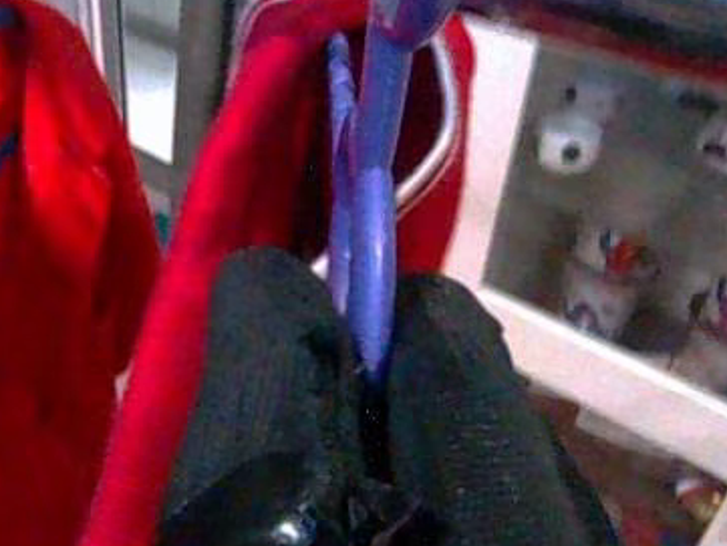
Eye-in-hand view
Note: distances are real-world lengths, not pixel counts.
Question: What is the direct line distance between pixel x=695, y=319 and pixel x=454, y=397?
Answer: approx. 73.1 cm

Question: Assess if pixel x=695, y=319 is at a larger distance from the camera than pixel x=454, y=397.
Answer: yes

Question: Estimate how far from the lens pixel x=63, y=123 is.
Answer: approx. 27.8 cm

